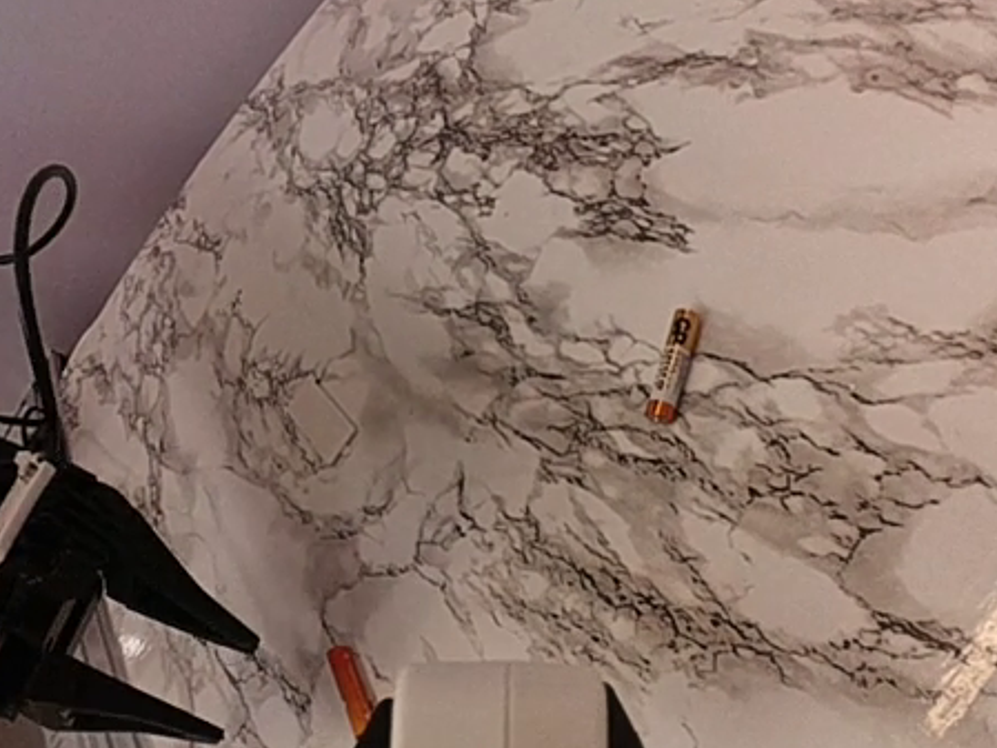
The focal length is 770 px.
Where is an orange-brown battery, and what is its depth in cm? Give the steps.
Location: (676, 356)
Opposite edges: (658, 420), (690, 311)
Size in pixels = √((690 - 658)² + (420 - 311)²) = 114 px
True size ≈ 4.3 cm
Depth = focal length · true size / size in pixels = 770 · 4.3 / 114 = 29.0 cm
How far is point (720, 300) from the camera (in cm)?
28.2
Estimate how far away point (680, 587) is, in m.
0.242
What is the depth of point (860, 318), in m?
0.242
